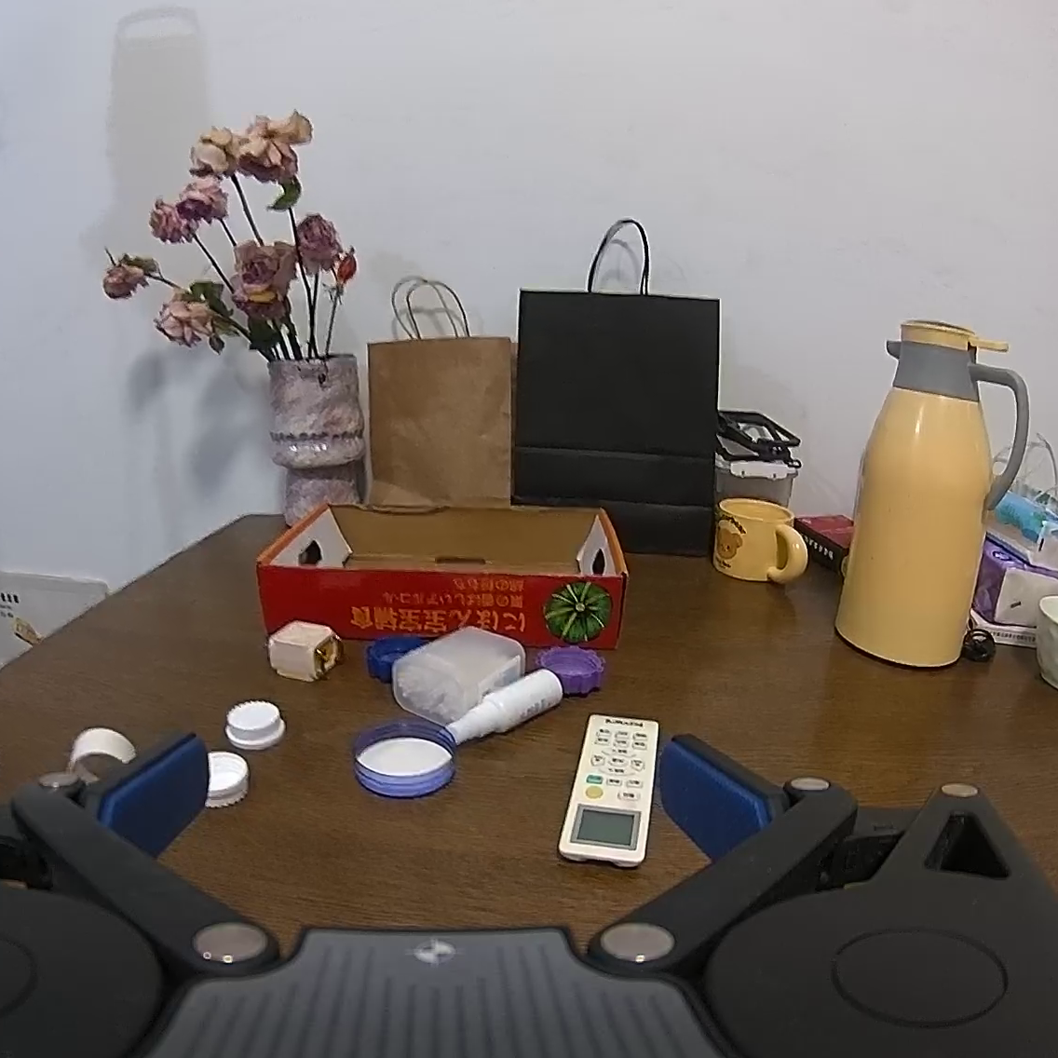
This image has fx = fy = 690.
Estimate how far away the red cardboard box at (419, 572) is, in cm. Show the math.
Actual size ≈ 33.2 cm
Edge pixels: (256, 566), (629, 581)
Apparent size = √((629 − 256)² + (581 − 566)²) = 373 px
Distance from the camera = focal length × actual size ÷ apparent size = 690 × 33.2 ÷ 373 = 61.4 cm
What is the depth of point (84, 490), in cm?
117.6
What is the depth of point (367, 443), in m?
1.018
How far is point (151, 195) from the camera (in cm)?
95.6
